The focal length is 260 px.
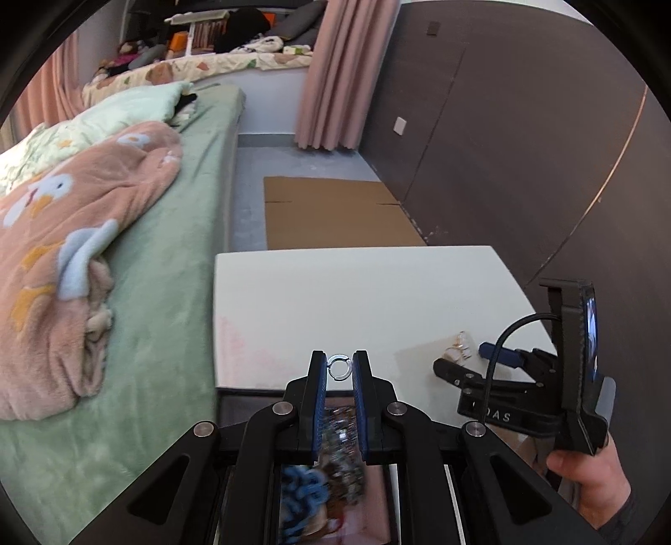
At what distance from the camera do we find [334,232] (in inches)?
40.21

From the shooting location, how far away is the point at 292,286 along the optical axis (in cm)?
26.6

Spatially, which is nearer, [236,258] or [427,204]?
[236,258]

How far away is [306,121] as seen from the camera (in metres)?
1.25

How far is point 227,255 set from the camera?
27.2cm

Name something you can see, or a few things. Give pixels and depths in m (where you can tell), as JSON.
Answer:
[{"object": "white table", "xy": [357, 294], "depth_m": 0.279}, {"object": "pink blanket", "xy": [76, 252]}, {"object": "green-sheeted bed", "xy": [176, 336], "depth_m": 0.207}, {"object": "open dark jewelry box", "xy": [336, 495], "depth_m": 0.134}, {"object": "small silver ring", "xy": [339, 366]}]

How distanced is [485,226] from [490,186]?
0.14m

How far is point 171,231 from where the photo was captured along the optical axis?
284 millimetres

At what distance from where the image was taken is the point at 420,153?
103.0 centimetres

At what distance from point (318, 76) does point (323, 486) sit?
1.55m

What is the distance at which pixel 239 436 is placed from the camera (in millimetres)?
64

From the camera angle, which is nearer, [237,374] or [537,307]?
[237,374]

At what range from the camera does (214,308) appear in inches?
9.03

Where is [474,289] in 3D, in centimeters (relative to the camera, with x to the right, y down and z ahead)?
(19.0, -0.3, 32.5)

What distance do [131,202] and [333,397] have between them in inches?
14.31

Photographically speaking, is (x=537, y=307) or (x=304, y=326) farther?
(x=537, y=307)

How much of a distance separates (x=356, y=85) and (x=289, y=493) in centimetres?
168.7

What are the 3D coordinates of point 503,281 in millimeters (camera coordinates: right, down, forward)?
(265, -15, 351)
